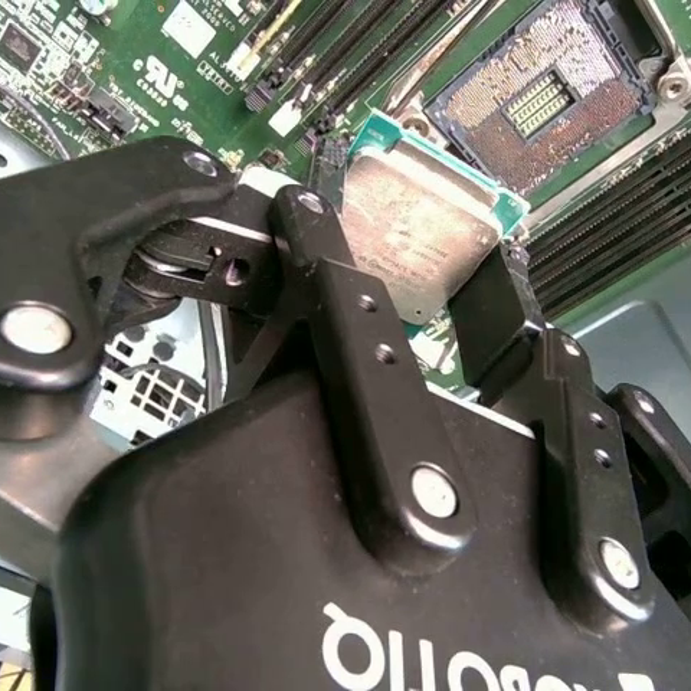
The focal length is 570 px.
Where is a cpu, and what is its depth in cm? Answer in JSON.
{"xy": [426, 232], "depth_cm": 14.6}
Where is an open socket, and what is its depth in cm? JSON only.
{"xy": [549, 94], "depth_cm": 18.6}
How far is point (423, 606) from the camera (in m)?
0.06
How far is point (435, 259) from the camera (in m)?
0.15
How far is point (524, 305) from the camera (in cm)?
13.6
